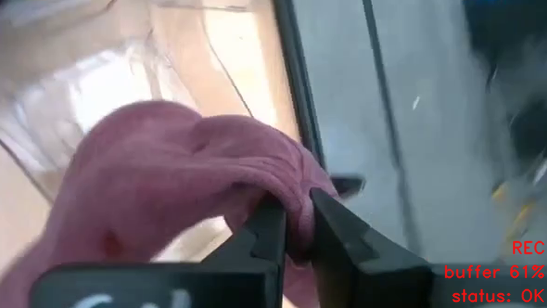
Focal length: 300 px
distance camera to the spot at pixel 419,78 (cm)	197.4
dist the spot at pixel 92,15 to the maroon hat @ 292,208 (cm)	30.7
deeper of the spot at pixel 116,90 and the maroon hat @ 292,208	spot at pixel 116,90
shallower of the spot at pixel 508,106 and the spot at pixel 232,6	spot at pixel 232,6
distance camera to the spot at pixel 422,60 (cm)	199.5
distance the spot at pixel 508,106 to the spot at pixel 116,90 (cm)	320.5
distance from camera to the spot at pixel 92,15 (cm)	28.6
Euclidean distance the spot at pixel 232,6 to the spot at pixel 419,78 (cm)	191.9
